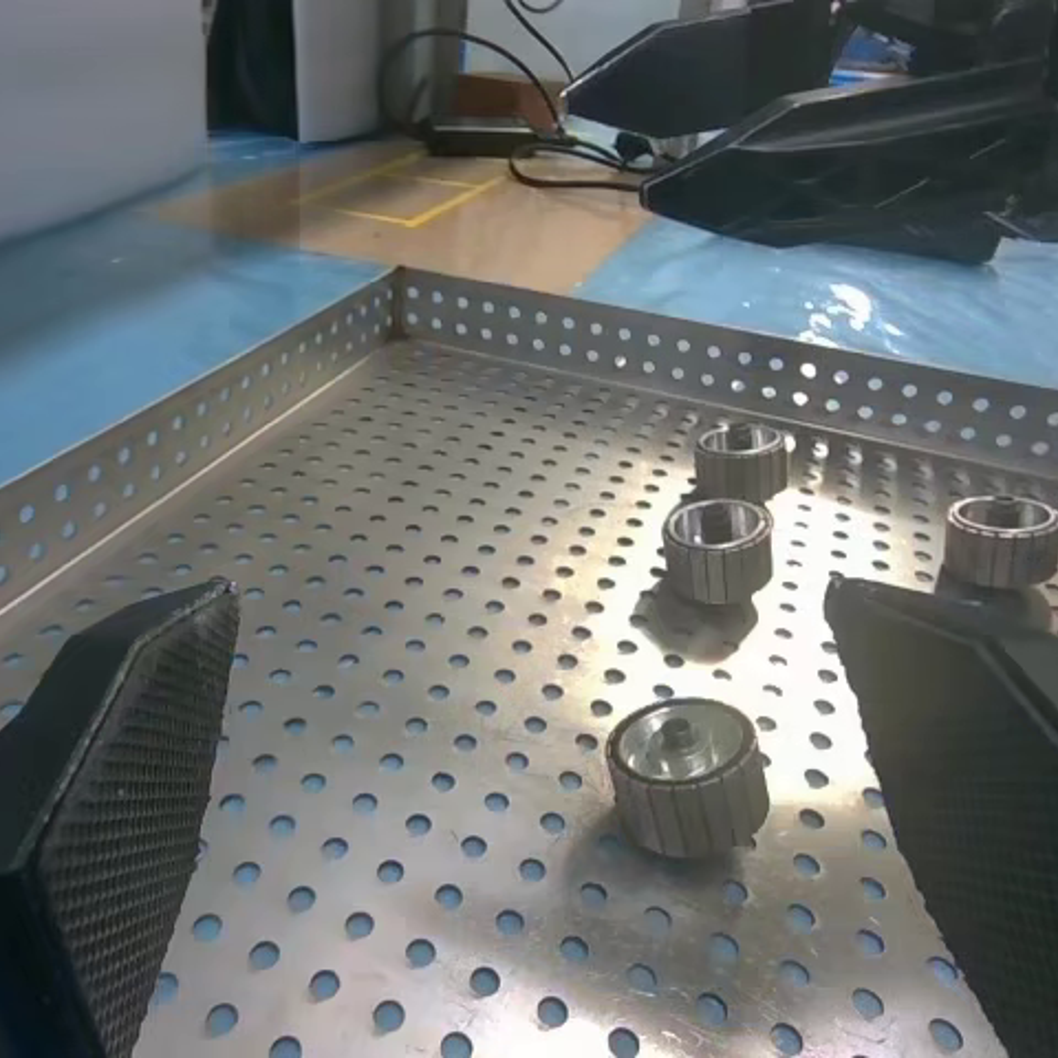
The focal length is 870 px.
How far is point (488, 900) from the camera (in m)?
0.193
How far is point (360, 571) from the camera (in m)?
0.299
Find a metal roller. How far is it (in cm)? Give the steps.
Pixel: (684, 759)
Endpoints: (672, 701), (705, 856)
Size in pixels = sqrt((705 - 672)**2 + (856 - 701)**2) = 158 px
True size ~ 3.7 cm
Depth = focal length * true size / size in pixels = 870 * 3.7 / 158 = 20.4 cm
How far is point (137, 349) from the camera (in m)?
0.447
